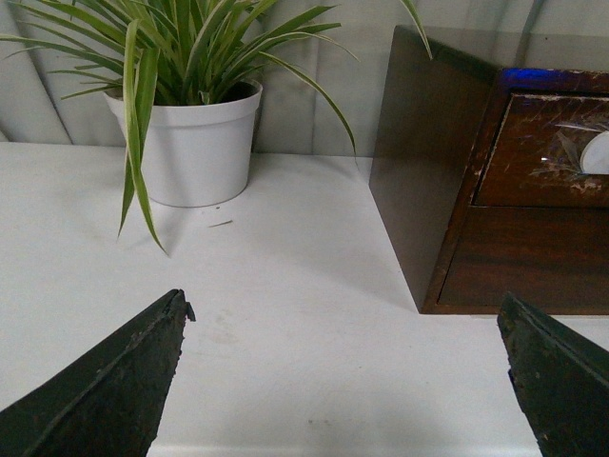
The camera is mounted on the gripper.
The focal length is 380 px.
How far ahead of the fingertips is the drawer at pixel (542, 153), measured along the gripper's pointing direction, in cm?
16.3 centimetres
Which way should the end effector shift to line up with the drawer at pixel (542, 153), left or right?
right
